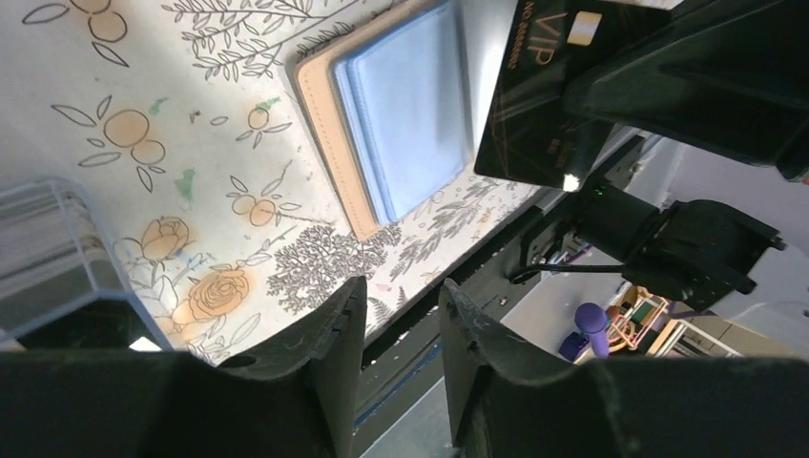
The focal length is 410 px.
end effector tip to the black VIP card seen at (540, 145) distance (millimeters) ... 95
